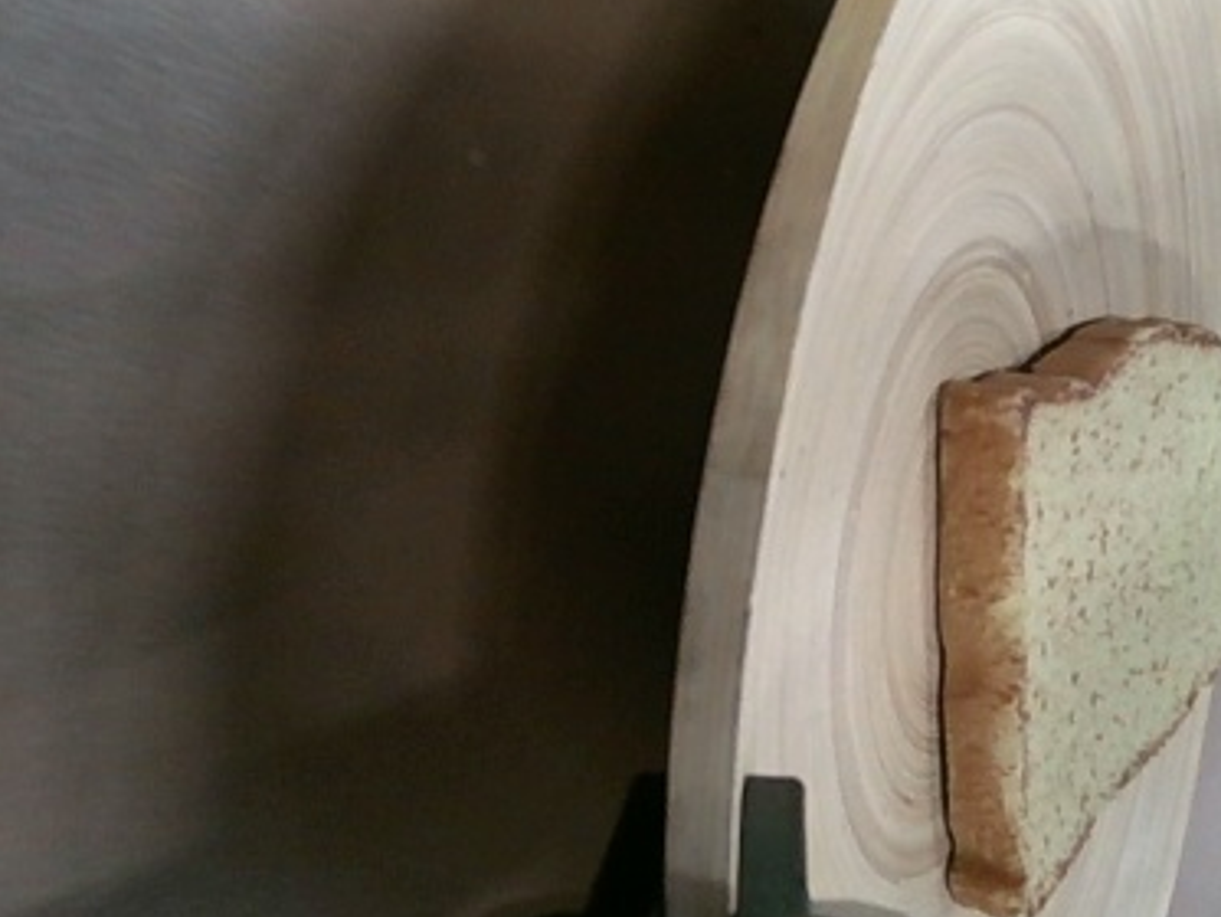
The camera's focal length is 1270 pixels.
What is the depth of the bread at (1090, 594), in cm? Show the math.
Physical size ≈ 11.1 cm
Edge pixels: (1090, 322), (1090, 833)
Apparent size = 833 − 322 = 511 px
Depth = focal length × physical size ÷ apparent size = 1270 × 11.1 ÷ 511 = 27.6 cm
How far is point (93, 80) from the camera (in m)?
0.115
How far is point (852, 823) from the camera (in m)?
0.217
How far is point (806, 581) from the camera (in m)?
0.196
